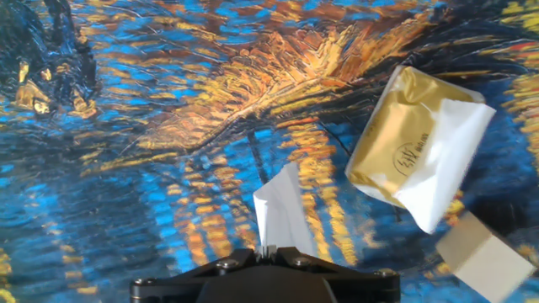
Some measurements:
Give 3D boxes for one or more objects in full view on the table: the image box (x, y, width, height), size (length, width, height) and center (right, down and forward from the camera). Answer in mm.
gold tissue pack: [345, 66, 150, 167]; [128, 89, 81]; [138, -9, 373] mm

